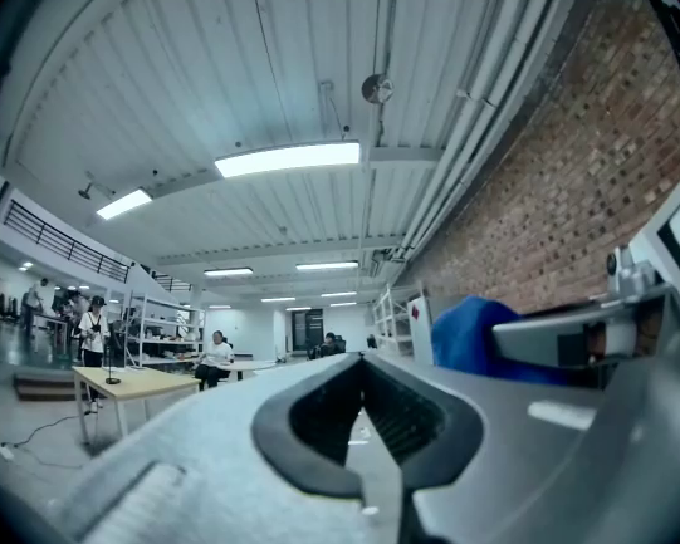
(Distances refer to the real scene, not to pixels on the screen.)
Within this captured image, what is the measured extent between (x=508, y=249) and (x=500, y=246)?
9.0 centimetres

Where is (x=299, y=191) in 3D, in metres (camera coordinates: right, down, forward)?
(-0.491, -0.959, 2.130)

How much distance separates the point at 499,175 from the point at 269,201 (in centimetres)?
250.2

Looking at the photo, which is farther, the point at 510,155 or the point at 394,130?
the point at 394,130

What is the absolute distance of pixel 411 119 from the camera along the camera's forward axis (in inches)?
50.06

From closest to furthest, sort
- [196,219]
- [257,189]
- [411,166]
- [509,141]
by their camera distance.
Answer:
1. [509,141]
2. [411,166]
3. [257,189]
4. [196,219]

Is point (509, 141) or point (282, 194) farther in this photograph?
point (282, 194)

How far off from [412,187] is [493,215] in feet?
3.528

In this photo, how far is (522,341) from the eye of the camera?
3.61 inches

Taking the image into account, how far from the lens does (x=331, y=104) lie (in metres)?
1.154

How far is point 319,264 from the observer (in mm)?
3541

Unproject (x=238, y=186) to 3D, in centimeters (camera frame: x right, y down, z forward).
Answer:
(-118.9, -97.0, 192.9)

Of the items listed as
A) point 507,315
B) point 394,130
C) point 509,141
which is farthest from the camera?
point 394,130

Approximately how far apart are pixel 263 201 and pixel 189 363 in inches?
166.56

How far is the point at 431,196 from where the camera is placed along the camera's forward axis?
1.753m

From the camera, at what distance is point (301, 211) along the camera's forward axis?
8.242ft

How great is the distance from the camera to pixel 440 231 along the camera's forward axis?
2.375 metres

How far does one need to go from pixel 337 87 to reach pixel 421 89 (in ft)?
2.125

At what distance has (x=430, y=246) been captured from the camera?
2754mm

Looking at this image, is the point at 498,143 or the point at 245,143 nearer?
the point at 498,143

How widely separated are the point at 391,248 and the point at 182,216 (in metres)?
3.621

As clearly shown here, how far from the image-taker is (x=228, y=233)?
287.5cm

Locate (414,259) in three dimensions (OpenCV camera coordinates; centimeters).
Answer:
(145.3, -23.9, 352.6)
